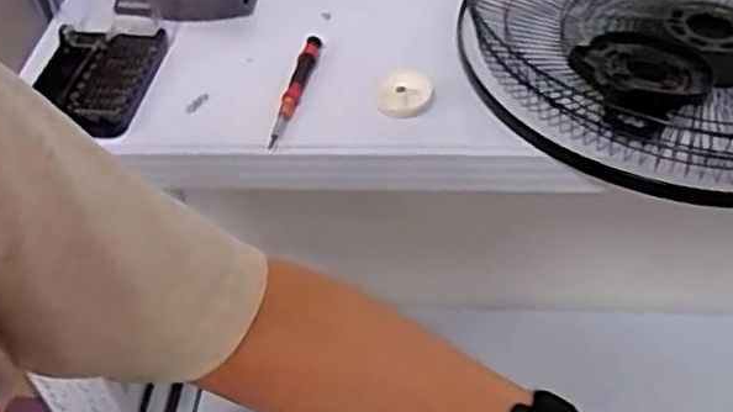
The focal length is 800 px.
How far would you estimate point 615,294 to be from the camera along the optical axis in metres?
1.53

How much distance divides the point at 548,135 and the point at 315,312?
0.40 meters

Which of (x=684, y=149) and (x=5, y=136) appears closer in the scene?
(x=5, y=136)

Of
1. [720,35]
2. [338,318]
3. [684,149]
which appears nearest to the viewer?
[338,318]

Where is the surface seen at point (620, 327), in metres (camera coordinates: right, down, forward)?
(0.524, 0.251, 1.632)

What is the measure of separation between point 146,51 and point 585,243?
90.5 centimetres

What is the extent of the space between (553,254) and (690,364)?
1.270ft

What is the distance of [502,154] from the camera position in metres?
0.77

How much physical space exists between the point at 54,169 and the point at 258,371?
14.3cm

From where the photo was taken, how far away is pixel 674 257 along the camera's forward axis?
1413 mm

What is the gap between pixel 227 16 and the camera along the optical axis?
917mm

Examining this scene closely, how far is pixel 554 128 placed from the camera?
72.7cm

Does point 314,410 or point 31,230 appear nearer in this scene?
point 31,230

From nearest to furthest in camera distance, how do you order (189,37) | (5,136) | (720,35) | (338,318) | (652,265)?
1. (5,136)
2. (338,318)
3. (720,35)
4. (189,37)
5. (652,265)

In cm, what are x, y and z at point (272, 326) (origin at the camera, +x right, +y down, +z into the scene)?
(-4.6, 5.9, 39.8)

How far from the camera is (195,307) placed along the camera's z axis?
0.38 m

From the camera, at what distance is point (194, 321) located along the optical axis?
38.0 centimetres

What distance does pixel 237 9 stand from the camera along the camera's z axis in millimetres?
911

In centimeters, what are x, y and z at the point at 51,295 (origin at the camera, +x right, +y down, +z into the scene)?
(-13.0, 3.7, 33.9)

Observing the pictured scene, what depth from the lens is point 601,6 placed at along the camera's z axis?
2.764 ft

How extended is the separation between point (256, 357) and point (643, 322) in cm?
136.9

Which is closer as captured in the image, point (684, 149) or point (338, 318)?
point (338, 318)

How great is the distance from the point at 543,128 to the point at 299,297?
0.40 meters
